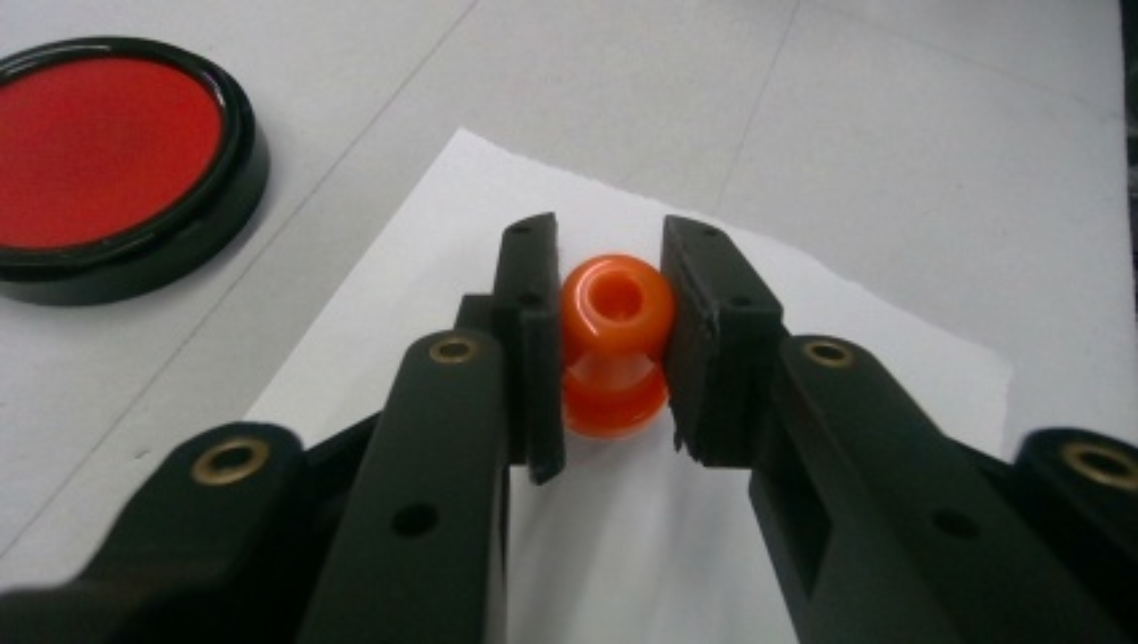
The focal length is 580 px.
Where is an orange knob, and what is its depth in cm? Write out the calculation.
Position in the image: (618, 307)
Edges: (617, 256), (617, 436)
Apparent size = 436 - 256 = 180 px
Physical size ≈ 3.2 cm
Depth = focal length × physical size / apparent size = 580 × 3.2 / 180 = 10.3 cm
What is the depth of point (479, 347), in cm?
7.5
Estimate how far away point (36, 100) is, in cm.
13.2
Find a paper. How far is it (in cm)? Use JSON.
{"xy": [637, 554], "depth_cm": 11.1}
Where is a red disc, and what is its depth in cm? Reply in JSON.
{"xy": [108, 119], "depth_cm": 13.2}
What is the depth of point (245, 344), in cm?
12.3
